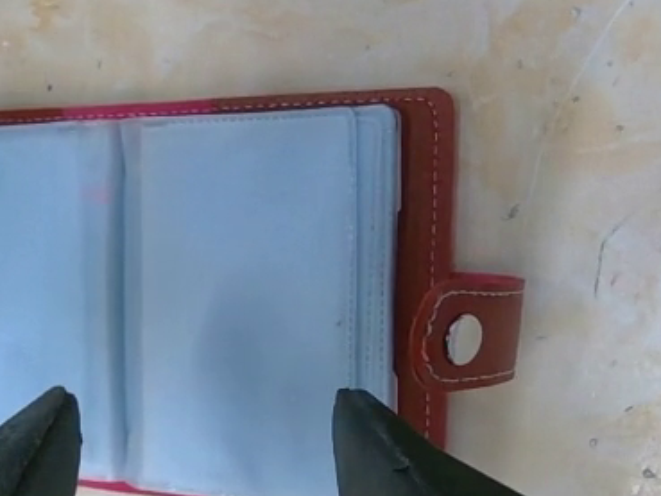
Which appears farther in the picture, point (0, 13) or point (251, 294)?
point (0, 13)

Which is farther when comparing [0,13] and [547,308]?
[0,13]

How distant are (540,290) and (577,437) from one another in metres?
0.034

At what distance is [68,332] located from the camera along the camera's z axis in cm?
19.7

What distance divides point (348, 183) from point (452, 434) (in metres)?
0.063

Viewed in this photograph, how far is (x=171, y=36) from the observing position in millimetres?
198

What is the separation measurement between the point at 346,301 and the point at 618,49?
0.078m

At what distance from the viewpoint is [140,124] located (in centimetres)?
19.0

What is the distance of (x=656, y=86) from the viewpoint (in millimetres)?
172

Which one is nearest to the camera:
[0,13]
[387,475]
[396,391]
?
[387,475]

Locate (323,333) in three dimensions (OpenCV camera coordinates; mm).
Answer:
(-2, 20, 181)

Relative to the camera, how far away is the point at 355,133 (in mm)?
178

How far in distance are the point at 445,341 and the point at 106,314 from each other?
0.297 ft

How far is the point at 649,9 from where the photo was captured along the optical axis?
0.172 metres

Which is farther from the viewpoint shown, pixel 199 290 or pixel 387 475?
pixel 199 290

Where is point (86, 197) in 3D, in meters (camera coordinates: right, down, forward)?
(-0.063, -0.013, 0.195)

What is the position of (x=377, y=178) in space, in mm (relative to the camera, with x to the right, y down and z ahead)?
(10, -15, 177)

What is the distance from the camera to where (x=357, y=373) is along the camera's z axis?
180 mm

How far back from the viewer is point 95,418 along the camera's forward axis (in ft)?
0.641

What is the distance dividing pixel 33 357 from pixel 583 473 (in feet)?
0.457

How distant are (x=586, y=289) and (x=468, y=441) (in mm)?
43

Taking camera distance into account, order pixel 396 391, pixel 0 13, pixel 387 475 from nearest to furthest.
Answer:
pixel 387 475, pixel 396 391, pixel 0 13

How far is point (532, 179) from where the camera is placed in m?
0.179
